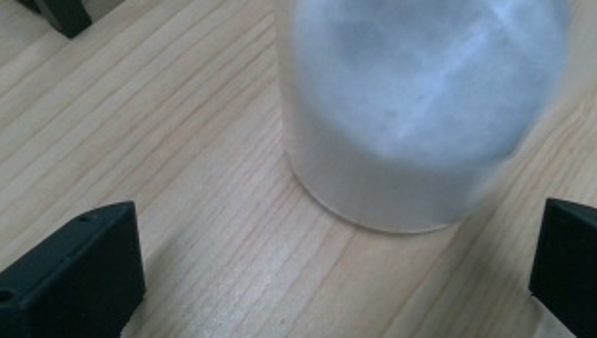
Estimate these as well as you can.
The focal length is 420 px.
**The point at (332, 130) and the point at (575, 193): which of them is farther from the lens?**
point at (575, 193)

**As seen in the photo, which lies farther from the camera: the point at (367, 205) or the point at (153, 79)?**
point at (153, 79)

**Checking: how far is the point at (208, 272) from my camera right now, in millimeters? A rough figure will do. Just the number.**
67

**I'd like the distance from the camera to the point at (491, 211). Answer in millimeters. A rough figure will do. Just the number.**
72

